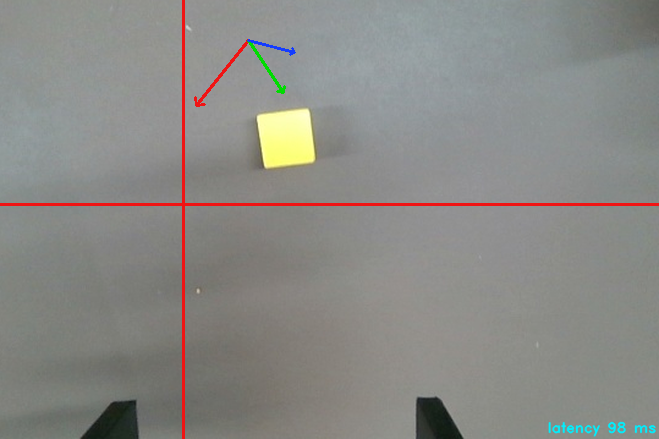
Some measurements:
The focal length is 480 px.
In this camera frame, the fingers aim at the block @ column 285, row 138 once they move up.
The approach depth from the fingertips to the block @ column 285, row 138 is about 293 mm.
